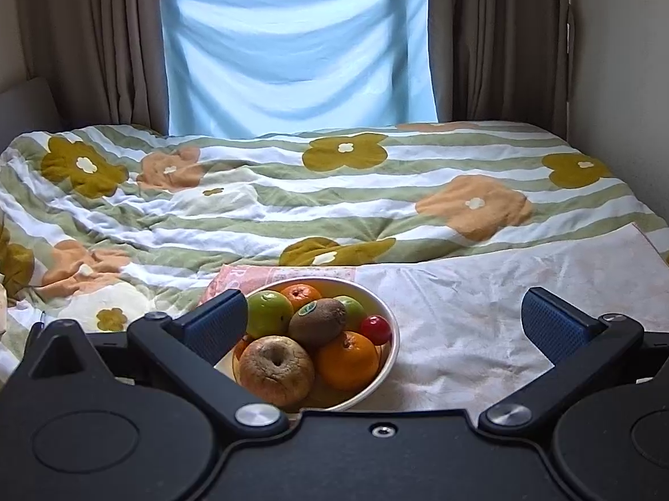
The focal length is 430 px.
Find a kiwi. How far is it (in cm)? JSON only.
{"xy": [317, 323], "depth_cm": 37.9}
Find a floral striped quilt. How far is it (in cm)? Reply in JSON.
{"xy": [104, 225], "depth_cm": 98.3}
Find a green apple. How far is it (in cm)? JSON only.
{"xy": [270, 311], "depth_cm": 39.8}
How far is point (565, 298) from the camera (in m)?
0.490
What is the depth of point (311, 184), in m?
1.165
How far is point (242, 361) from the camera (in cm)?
34.8
